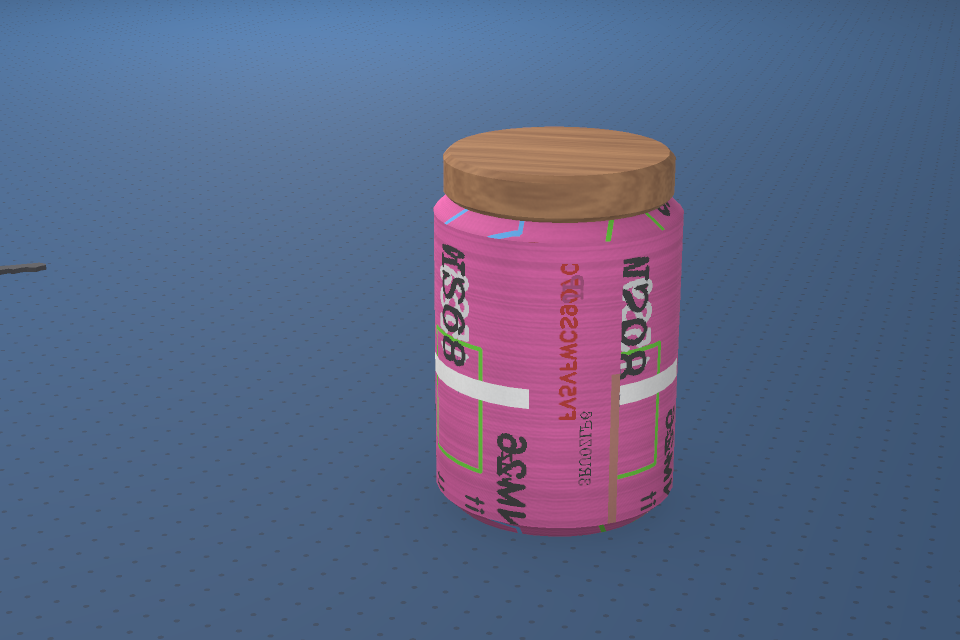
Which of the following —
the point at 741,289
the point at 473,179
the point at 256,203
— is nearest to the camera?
the point at 473,179

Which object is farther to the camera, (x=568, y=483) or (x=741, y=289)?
(x=741, y=289)

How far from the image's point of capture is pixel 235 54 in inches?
56.66

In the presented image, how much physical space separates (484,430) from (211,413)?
0.510 ft

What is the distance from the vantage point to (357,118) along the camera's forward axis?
3.864 feet

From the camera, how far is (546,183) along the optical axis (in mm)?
498

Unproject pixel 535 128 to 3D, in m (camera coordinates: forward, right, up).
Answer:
(0.564, 0.019, 0.066)

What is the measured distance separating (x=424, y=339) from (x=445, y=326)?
19.1 centimetres

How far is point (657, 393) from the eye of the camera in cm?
53.3

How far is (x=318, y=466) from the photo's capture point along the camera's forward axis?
0.593 meters

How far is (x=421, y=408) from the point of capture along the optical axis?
646 millimetres

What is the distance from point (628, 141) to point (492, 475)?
12.0cm

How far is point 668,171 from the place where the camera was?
51.8 cm

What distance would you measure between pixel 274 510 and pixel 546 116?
672 millimetres

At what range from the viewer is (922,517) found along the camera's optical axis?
0.552 metres

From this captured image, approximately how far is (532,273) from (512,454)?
62 mm

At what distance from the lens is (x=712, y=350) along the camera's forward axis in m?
0.710

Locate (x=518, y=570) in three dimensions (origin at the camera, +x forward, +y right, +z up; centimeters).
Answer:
(51.6, 1.2, -7.9)

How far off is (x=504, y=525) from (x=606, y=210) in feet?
0.367

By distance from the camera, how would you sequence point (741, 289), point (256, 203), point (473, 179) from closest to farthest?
point (473, 179), point (741, 289), point (256, 203)

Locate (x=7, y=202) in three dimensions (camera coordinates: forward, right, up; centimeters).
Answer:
(95.2, -27.6, 6.9)

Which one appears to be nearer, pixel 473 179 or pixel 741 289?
pixel 473 179
